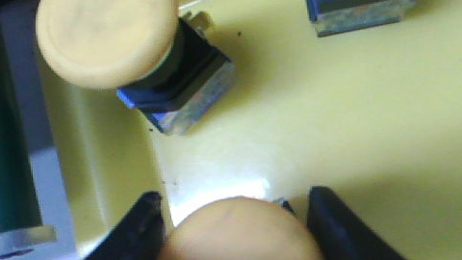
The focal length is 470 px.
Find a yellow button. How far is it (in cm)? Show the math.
Location: (107, 12)
Edge pixels: (37, 18), (176, 18)
Size in pixels = 176 - 37 = 139 px
Actual size ≈ 3.7 cm
Depth = focal length × actual size / size in pixels = 470 × 3.7 / 139 = 12.5 cm
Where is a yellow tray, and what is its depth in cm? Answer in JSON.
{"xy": [415, 116], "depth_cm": 17.7}
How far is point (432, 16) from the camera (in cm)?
18.5
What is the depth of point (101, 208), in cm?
16.0
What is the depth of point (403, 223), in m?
0.169
